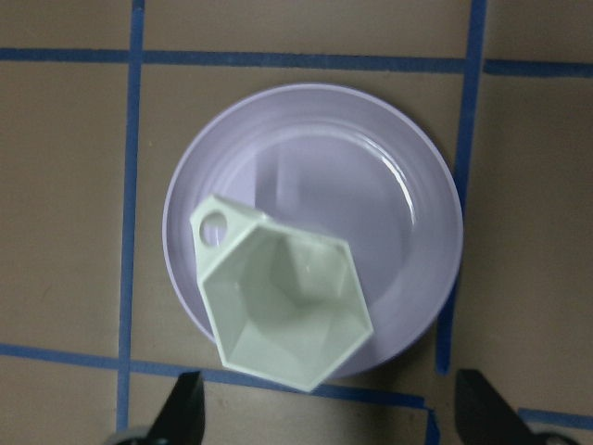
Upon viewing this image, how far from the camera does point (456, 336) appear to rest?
299mm

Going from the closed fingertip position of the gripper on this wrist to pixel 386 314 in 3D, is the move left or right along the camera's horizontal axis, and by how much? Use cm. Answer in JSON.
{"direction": "right", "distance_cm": 4.8}

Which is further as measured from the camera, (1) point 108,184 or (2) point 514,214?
(1) point 108,184

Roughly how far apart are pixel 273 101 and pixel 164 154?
9.5cm

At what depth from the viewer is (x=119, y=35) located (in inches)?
12.36

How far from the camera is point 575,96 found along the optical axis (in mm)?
277

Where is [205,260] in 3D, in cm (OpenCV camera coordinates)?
(-4.8, 2.0, 21.7)

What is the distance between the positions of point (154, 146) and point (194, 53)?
7.3 cm

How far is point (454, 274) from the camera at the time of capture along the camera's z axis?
0.893 ft

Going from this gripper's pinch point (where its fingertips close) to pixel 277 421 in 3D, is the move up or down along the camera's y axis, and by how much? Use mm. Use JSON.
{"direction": "down", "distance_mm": 91}

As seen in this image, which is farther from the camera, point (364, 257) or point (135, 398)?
point (135, 398)

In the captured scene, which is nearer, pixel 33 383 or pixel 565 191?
pixel 565 191

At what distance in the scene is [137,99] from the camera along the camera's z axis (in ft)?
1.04

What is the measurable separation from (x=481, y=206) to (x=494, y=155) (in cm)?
3.5

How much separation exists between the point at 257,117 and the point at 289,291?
0.404ft

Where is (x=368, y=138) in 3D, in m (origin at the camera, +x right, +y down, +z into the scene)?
(0.045, -0.056, 0.286)

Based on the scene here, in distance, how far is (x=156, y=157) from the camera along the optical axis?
1.044 ft

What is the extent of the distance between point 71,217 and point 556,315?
14.13 inches

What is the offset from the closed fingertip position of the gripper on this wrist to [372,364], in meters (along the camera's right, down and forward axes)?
(0.036, 0.037, 0.125)

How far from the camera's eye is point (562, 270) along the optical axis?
28.6 centimetres

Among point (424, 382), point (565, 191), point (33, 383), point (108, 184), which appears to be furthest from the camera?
point (33, 383)

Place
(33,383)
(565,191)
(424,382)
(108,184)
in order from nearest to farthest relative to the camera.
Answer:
(565,191) → (424,382) → (108,184) → (33,383)

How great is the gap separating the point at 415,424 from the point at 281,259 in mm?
153

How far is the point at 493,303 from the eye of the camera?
294mm

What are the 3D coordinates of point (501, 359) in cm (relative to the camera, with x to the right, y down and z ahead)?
(13.9, 9.5, 29.6)

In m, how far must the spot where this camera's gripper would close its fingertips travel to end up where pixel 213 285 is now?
0.09

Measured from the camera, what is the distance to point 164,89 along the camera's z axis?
313mm
